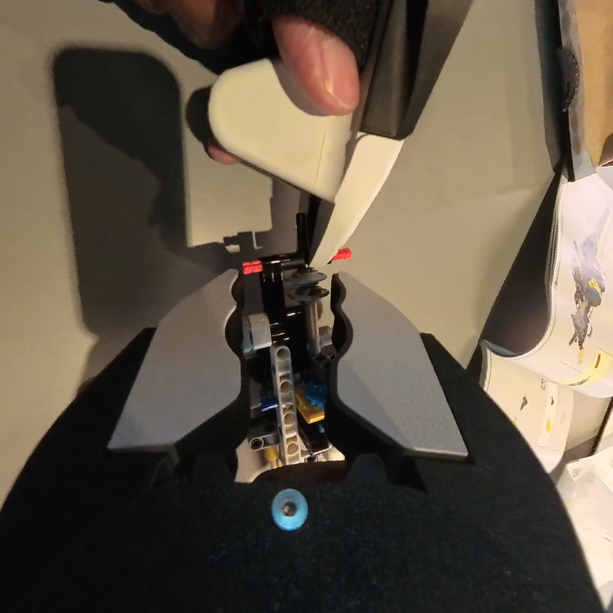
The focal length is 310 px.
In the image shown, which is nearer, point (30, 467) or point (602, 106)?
point (30, 467)

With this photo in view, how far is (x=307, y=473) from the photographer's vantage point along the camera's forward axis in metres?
0.115

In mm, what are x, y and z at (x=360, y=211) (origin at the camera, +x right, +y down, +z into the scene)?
(18, -34, 108)

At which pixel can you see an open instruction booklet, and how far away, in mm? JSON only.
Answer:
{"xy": [579, 304], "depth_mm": 233}

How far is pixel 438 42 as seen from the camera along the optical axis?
3.03 inches

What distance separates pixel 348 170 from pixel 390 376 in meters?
0.064

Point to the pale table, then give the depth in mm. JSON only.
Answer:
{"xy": [21, 225], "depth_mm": 119}

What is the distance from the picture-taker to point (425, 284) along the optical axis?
8.39 inches

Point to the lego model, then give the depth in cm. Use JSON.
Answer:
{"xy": [282, 364], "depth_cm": 13.6}

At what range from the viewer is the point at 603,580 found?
0.408 metres

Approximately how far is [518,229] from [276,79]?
224 millimetres

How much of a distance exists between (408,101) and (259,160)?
0.046 metres

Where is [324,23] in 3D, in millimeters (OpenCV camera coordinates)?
(4, -69, 73)

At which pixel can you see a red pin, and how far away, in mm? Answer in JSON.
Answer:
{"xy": [251, 268], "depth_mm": 124}

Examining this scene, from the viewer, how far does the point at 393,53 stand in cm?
8.1

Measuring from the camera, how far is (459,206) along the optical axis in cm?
20.9

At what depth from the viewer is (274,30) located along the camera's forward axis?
0.247 feet

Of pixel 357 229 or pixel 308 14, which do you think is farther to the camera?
pixel 357 229

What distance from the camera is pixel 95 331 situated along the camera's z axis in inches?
5.49

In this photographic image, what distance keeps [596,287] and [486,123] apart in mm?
152

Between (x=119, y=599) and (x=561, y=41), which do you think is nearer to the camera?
(x=119, y=599)

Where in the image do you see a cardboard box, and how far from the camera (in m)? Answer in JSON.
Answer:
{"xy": [607, 26], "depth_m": 0.222}
